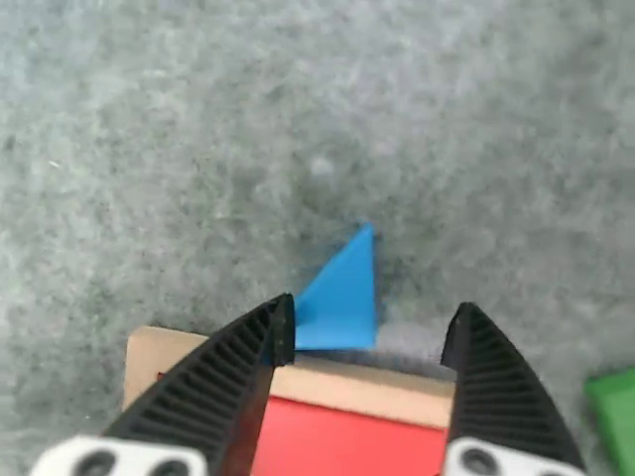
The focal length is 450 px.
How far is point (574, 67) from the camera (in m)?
0.114
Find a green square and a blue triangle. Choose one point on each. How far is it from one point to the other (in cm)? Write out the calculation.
Green square: pixel (611, 392), depth ≈ 12.2 cm
Blue triangle: pixel (335, 306), depth ≈ 12.1 cm
Difference in the image plane ≈ 7.9 cm
Depth difference = 12.2 - 12.1 = 0.1 cm
Straight-line distance = sqrt(difference in the image plane^2 + depth difference^2) = sqrt(7.9^2 + 0.1^2) = 7.9 cm
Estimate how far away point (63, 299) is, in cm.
13.7
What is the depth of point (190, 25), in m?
0.119
